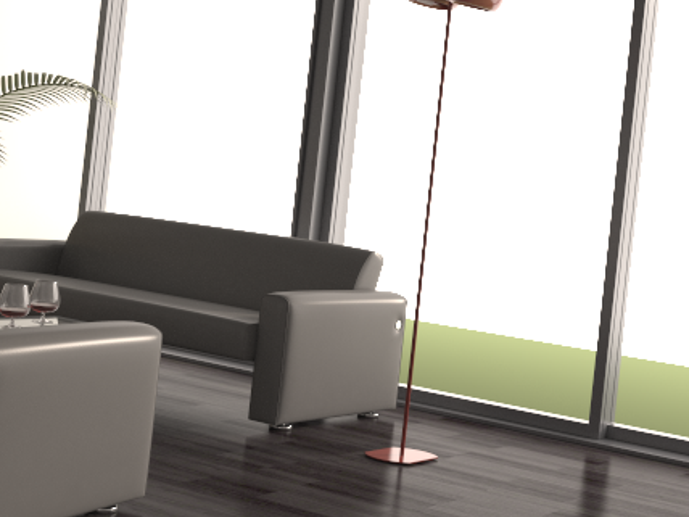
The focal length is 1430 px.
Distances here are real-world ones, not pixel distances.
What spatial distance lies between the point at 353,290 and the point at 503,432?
89cm

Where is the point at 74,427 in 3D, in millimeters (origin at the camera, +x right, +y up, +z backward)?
(-712, -447, -3923)

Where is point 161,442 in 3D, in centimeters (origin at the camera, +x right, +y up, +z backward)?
(-65, -66, -528)

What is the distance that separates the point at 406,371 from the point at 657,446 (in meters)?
2.06

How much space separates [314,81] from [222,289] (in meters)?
1.13

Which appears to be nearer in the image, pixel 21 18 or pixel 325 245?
pixel 325 245

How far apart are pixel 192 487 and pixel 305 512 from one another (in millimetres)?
419

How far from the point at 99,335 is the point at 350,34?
323 centimetres

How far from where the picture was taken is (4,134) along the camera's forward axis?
376 inches

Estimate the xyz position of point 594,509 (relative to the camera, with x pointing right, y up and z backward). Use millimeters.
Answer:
(843, -845, -4792)

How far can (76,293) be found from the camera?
6213 mm

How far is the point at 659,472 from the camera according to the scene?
5545mm

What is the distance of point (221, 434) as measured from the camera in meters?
5.53

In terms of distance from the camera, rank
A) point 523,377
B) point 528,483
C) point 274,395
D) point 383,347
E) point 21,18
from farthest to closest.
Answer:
point 21,18 → point 523,377 → point 383,347 → point 274,395 → point 528,483

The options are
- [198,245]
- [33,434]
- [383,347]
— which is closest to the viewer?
[33,434]

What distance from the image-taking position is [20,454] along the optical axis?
12.3 ft

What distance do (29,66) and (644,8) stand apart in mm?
4980

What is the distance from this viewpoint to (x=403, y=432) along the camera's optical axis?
5.37m

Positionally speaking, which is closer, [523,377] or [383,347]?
[383,347]

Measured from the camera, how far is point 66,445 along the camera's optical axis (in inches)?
154

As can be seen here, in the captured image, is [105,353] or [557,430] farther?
[557,430]

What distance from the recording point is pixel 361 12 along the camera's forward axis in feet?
22.7

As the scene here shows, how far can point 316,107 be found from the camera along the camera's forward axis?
6.91 m
